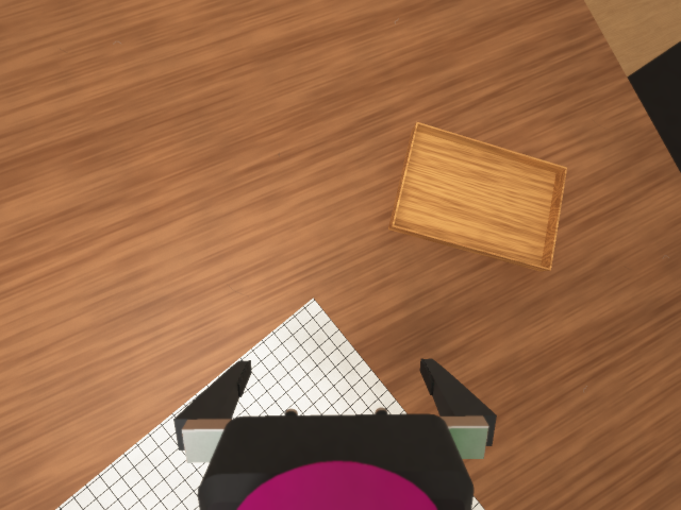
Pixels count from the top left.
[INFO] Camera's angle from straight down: 9°
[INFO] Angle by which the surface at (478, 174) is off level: 0°
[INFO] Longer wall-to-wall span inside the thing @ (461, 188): 6 inches
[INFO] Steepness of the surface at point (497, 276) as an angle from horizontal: 0°
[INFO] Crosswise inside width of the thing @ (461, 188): 4 inches
